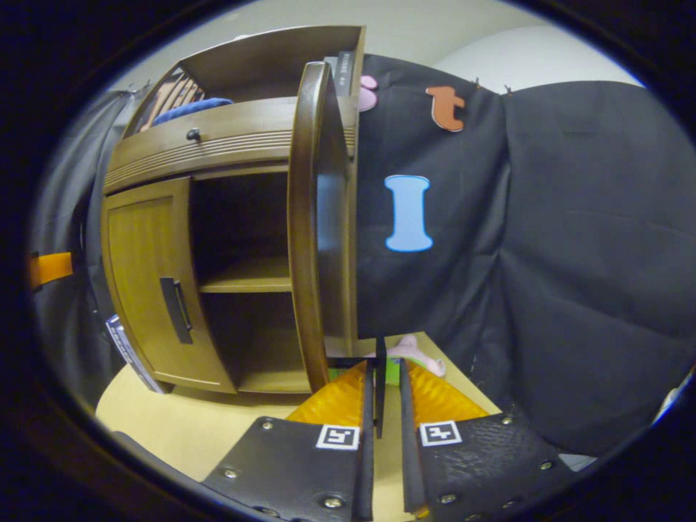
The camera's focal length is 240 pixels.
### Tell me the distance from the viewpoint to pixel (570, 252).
19.5 inches

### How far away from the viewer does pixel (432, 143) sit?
30.1 inches

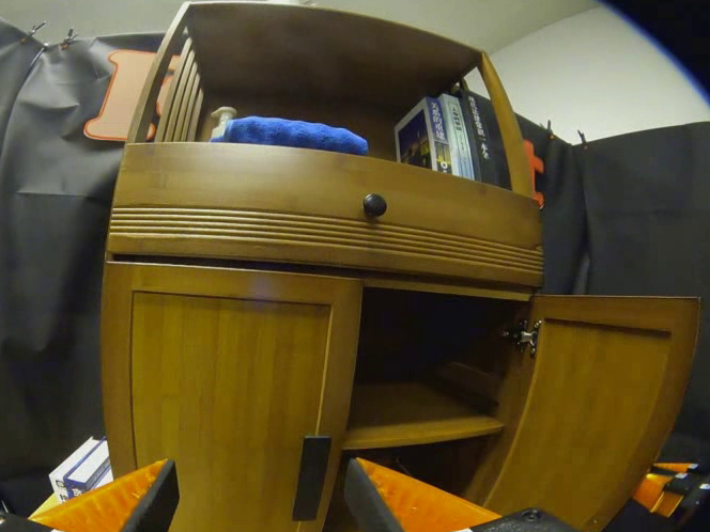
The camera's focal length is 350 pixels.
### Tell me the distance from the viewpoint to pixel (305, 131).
15.0 inches

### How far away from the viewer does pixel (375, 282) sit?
14.3 inches

